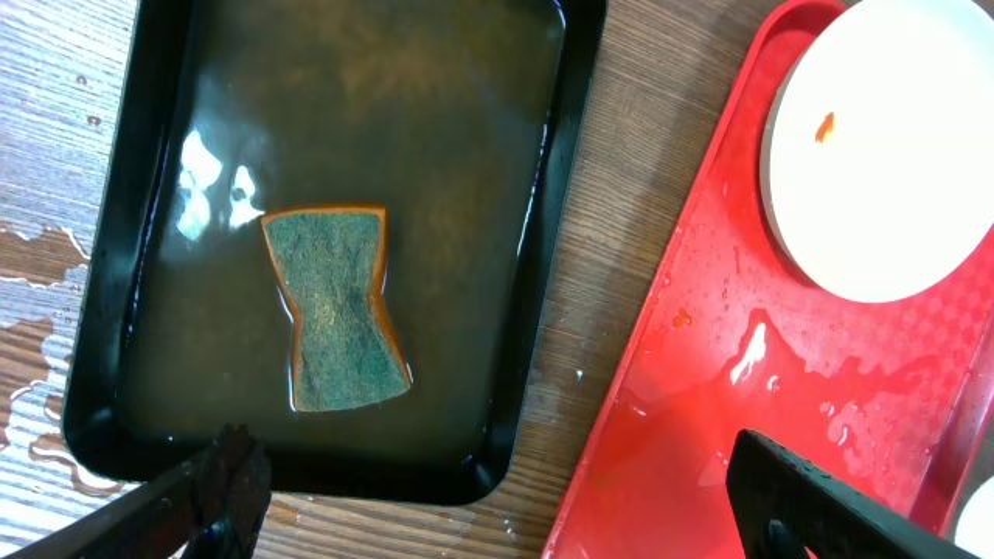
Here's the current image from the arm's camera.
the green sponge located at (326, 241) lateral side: Left
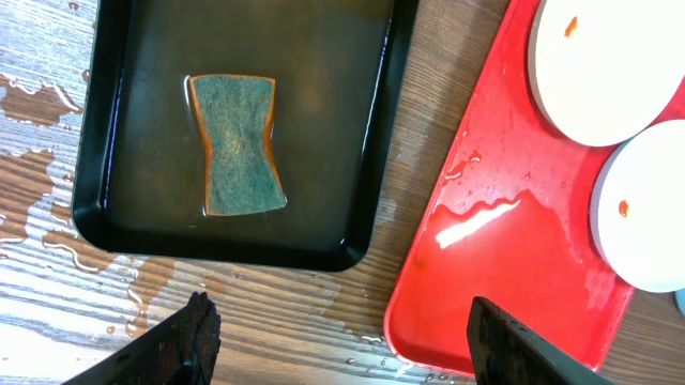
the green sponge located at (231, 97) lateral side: Left
